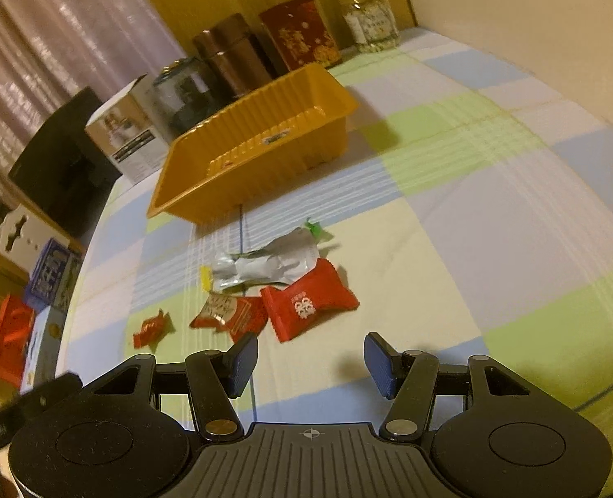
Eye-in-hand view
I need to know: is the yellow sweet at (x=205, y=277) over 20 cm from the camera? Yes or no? yes
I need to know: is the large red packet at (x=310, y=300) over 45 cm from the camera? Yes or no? no
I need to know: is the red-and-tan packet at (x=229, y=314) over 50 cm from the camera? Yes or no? no
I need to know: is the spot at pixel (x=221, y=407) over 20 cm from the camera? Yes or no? no
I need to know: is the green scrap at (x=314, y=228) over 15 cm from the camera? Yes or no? yes
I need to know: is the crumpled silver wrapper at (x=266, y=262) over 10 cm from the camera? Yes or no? yes
